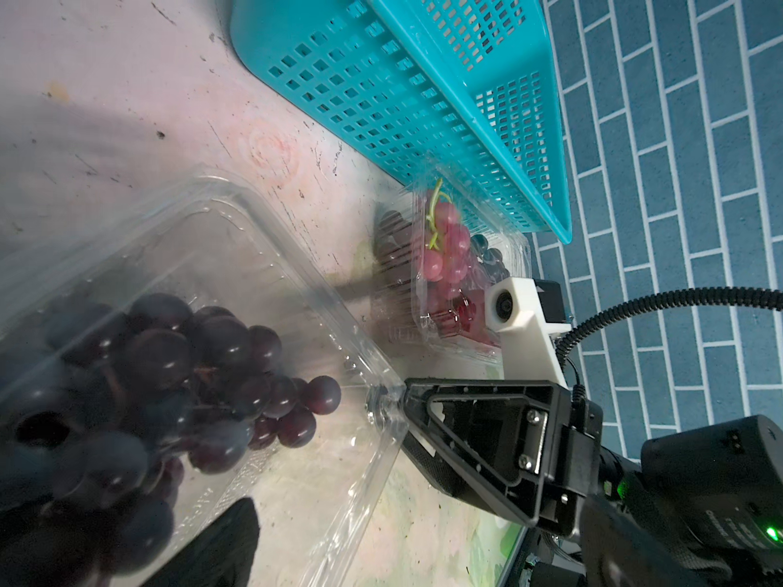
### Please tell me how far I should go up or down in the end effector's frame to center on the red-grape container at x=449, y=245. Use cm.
You'd move 2.4 cm up.

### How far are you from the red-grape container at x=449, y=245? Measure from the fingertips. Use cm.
The gap is 16.1 cm.

